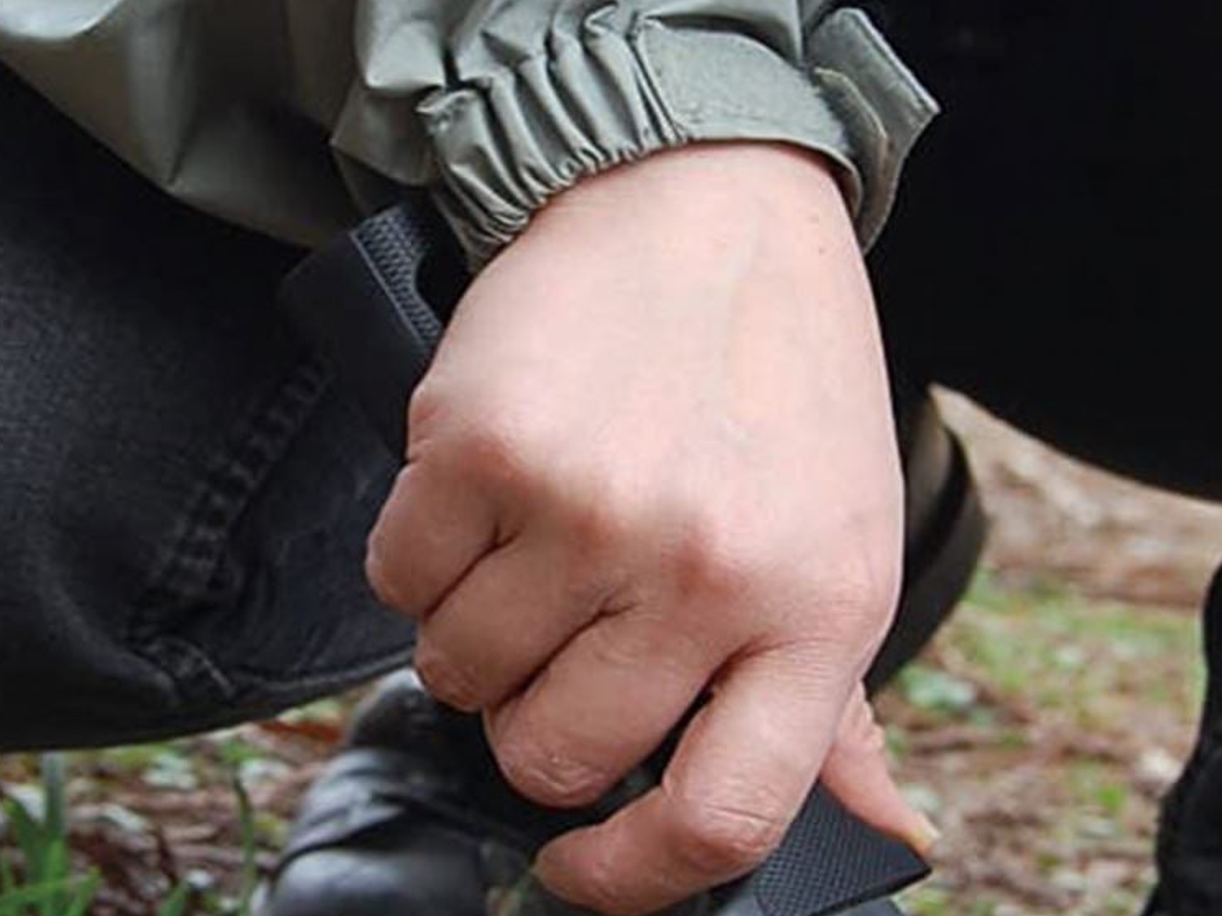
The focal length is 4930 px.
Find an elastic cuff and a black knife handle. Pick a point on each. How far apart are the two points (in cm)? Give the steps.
Elastic cuff: at (668, 112), depth: about 80.1 cm
Black knife handle: at (380, 375), depth: about 83.2 cm
Offset in the image plane: about 6.4 cm
Depth offset = 83.2 - 80.1 = 3.1 cm
Distance = sqrt(offset in the image plane^2 + depth offset^2) = sqrt(6.4^2 + 3.1^2) = 7.1 cm
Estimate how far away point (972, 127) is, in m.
1.089
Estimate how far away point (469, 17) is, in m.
0.815
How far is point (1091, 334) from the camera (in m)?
1.101
